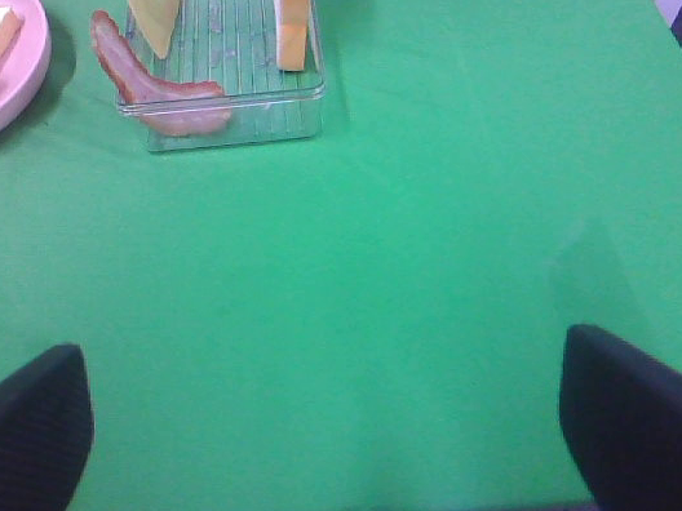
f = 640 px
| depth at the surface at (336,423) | 34 centimetres |
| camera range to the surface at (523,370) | 35 centimetres |
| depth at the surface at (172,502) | 32 centimetres |
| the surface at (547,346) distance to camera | 36 centimetres |
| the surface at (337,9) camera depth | 51 centimetres |
